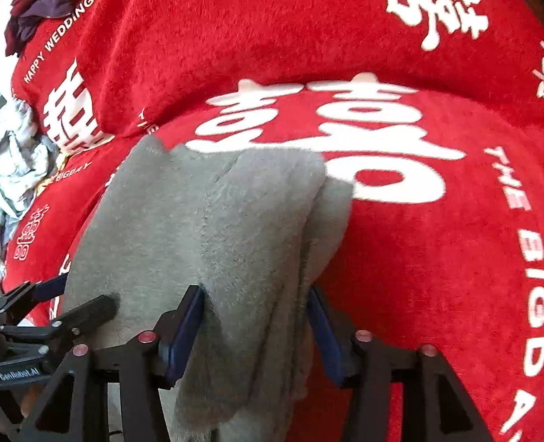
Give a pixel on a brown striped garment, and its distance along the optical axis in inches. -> I can't see the brown striped garment here.
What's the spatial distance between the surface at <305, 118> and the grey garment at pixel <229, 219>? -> 8.7 inches.
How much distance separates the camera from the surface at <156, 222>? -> 6.8 inches.
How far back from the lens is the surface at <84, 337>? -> 4.5 inches.
